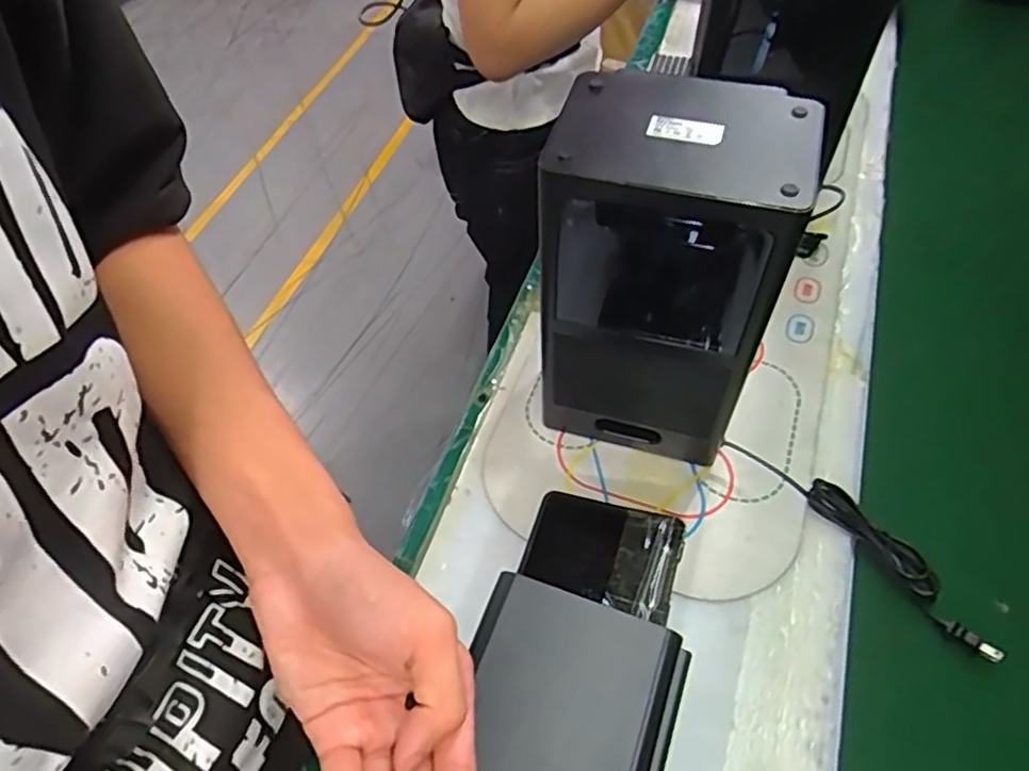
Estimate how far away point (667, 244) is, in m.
0.579
